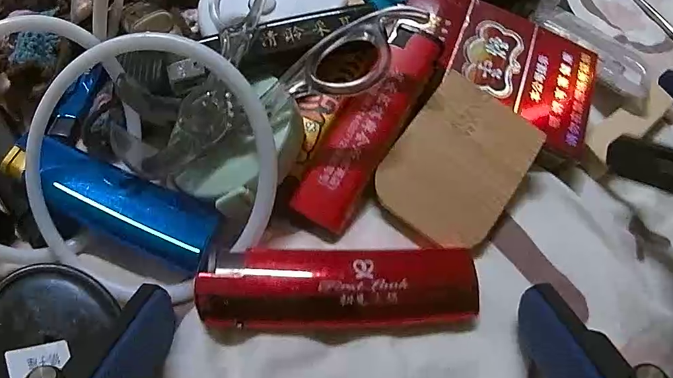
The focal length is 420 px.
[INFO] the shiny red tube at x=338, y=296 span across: 23 mm
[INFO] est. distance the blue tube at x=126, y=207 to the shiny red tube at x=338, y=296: 70 mm
